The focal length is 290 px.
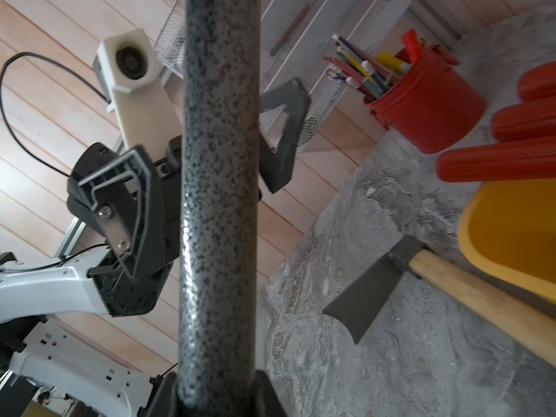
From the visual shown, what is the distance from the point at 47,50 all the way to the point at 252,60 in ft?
2.310

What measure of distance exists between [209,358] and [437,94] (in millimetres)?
447

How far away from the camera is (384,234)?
0.448 m

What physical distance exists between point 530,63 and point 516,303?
0.312 m

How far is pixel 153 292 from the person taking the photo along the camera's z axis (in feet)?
0.890

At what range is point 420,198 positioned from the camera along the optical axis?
43.5cm

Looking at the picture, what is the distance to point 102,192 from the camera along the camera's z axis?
165 millimetres

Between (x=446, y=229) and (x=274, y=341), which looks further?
(x=274, y=341)

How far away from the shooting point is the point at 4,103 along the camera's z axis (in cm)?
53.7

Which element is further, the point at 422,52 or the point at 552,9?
the point at 552,9

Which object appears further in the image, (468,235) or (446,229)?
(446,229)

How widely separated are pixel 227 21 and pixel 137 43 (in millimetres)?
135

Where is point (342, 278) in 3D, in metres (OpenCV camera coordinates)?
(0.091, 0.099, 0.463)

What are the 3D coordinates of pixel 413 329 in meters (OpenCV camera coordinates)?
(0.132, 0.115, 0.324)

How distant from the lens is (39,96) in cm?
54.8

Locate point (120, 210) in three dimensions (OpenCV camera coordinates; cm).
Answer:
(-9.8, 0.1, 16.6)

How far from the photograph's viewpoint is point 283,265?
651 mm

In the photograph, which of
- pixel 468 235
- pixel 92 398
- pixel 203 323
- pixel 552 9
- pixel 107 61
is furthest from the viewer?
pixel 552 9

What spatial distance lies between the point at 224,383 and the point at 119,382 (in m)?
0.415

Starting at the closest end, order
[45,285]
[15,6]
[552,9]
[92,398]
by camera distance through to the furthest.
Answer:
[45,285], [92,398], [552,9], [15,6]

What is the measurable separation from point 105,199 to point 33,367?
0.336 m

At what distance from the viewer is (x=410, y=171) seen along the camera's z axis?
487mm

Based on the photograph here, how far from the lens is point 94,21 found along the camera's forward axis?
0.534 m
